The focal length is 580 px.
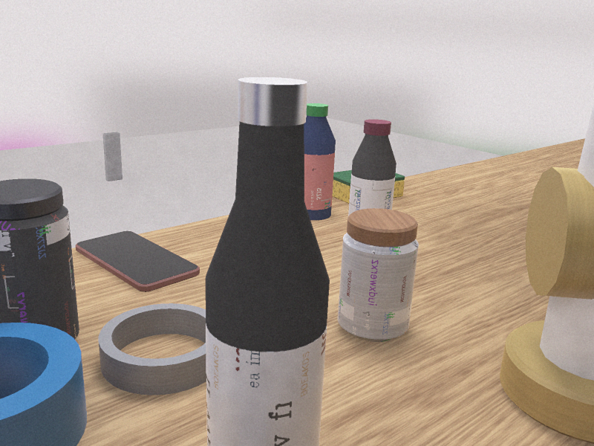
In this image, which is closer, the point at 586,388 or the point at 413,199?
the point at 586,388

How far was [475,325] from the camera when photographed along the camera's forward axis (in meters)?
0.531

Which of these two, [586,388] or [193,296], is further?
[193,296]

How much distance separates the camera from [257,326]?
25.8cm

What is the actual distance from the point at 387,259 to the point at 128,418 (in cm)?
22.4

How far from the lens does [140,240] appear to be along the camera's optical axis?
26.53 inches

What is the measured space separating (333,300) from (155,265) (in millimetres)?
189

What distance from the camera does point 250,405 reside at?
10.72 inches

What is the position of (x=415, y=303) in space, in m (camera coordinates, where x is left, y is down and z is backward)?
(-0.115, 0.078, -0.568)

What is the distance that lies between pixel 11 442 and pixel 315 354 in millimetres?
180

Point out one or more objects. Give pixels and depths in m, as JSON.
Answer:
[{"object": "phone", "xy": [137, 260], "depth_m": 0.619}, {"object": "bottle", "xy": [318, 162], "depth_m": 0.765}]

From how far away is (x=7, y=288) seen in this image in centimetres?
42.2

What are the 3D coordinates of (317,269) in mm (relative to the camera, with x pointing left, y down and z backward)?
(-9, 21, -268)

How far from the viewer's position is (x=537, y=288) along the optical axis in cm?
40.4

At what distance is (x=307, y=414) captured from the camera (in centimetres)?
28.5

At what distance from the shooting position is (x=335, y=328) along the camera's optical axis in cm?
51.6

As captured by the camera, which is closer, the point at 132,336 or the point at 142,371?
the point at 142,371

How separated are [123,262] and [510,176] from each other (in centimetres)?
74.2
